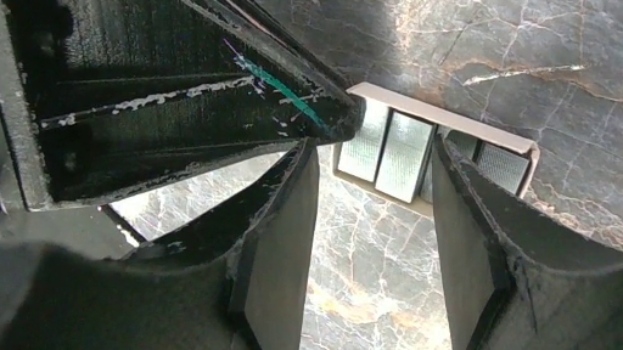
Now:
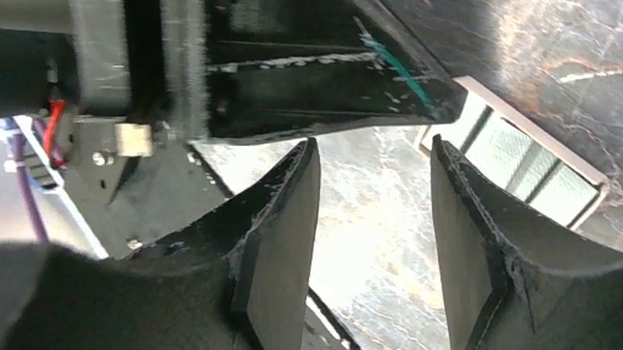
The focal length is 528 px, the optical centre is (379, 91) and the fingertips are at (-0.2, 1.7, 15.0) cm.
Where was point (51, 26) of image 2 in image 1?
out of view
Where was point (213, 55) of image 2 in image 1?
[44, 107]
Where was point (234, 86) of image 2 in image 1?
[84, 132]
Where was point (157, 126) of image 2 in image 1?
out of view
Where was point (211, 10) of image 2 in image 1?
[27, 55]
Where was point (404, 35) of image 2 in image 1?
[285, 54]
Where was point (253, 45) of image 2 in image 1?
[101, 84]
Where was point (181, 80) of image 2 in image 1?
[3, 143]
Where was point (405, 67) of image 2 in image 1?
[290, 88]
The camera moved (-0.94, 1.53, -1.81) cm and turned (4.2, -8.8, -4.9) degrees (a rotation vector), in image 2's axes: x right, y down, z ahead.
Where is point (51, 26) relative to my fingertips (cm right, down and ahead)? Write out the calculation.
In image 1: out of view, so can't triangulate
Estimated depth ≈ 13.1 cm
Right of the camera = (x - centre x) * depth / focal length = (51 - 379) * 13.1 / 528 = -8.1 cm
Down from the camera = (y - centre y) * depth / focal length = (26 - 91) * 13.1 / 528 = -1.6 cm
Offset = (right, down, depth) - fingertips = (-8.1, -1.6, 13.1) - (-0.2, 1.7, 15.0) = (-7.9, -3.3, -1.9) cm
Between the fingers? no
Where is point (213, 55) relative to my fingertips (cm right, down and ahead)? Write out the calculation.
In image 1: (44, 107)
Lens distortion: small
With the camera's turn undone = (44, 107) rotated by (-4.2, 8.8, 4.9) degrees = (146, 120)
Disparity in x = 146 - 213 = -67 px
Pixels from centre = 146 - 379 = -233 px
Depth = (focal length * move right - pixels from centre * move ahead) / disparity = (528 * (-0.94) - (-233) * (-1.81)) / (-67) = (-496.32 - 421.73) / (-67) = -918.05 / (-67) = 13.7 cm
Right of the camera = (x - centre x) * depth / focal length = (213 - 379) * 13.7 / 528 = -4.3 cm
Down from the camera = (y - centre y) * depth / focal length = (55 - 91) * 13.7 / 528 = -0.9 cm
Offset = (right, down, depth) - fingertips = (-4.3, -0.9, 13.7) - (-0.2, 1.7, 15.0) = (-4.1, -2.6, -1.3) cm
Between the fingers? no
